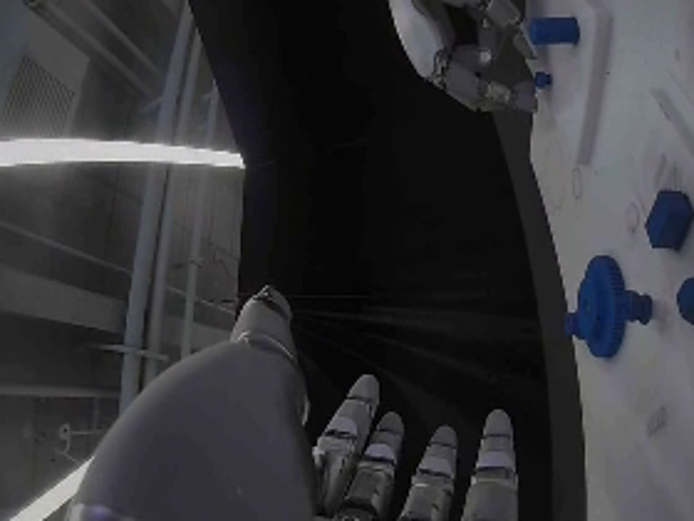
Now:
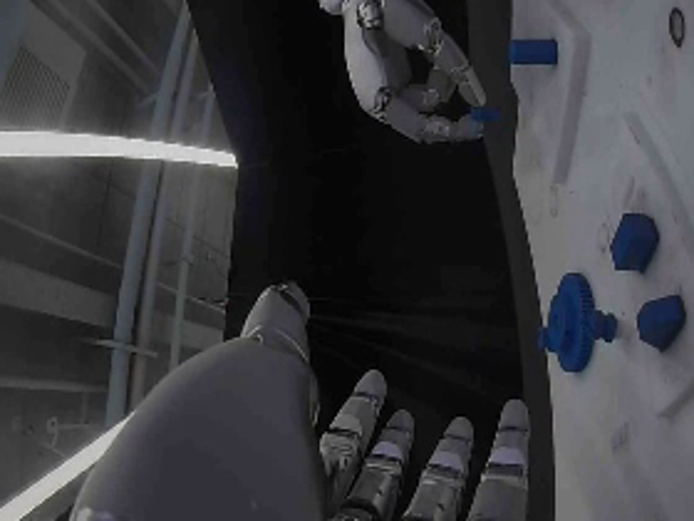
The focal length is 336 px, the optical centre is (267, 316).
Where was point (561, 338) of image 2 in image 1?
[592, 323]
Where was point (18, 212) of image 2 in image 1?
[25, 220]
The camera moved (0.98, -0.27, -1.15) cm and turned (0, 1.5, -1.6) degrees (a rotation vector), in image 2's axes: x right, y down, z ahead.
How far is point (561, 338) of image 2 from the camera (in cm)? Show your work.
Match in image 1: (592, 323)
Lens distortion: too large to triangulate
Depth by eye ≈ 18.6 cm
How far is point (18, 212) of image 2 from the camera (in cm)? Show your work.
Match in image 1: (25, 220)
Lens distortion: too large to triangulate
Depth by eye ≈ 179.8 cm
